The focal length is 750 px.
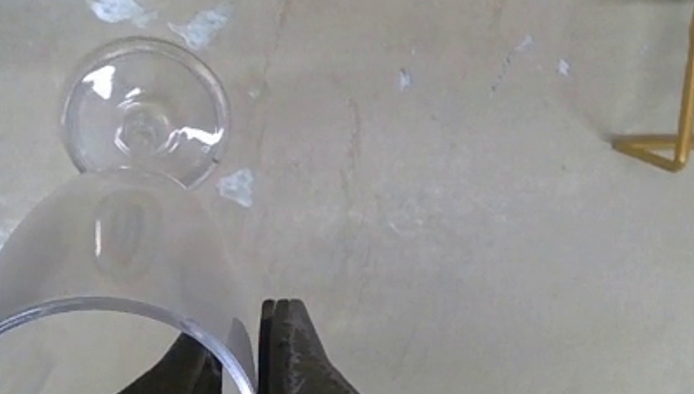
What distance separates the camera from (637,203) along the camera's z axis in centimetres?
36.1

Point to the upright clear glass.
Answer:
(108, 261)

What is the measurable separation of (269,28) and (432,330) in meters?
0.163

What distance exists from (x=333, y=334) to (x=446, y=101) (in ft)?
0.397

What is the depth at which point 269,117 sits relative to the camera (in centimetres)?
31.7

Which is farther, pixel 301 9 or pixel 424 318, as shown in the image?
pixel 424 318

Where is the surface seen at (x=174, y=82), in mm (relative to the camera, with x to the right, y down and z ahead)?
(-72, -48, 306)

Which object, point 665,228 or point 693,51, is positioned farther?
point 665,228

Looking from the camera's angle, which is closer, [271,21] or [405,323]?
[271,21]

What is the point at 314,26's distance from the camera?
1.011 feet

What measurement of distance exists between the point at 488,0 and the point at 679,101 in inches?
4.08

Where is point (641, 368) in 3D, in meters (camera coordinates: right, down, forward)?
(0.150, 0.088, 0.392)

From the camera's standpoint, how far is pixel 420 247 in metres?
0.349

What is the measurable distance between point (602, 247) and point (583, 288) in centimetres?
2.3

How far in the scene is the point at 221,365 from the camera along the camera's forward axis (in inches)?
5.13

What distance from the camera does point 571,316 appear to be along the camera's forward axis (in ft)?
1.230

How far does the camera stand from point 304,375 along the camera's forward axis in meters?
0.103

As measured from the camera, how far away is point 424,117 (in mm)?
329
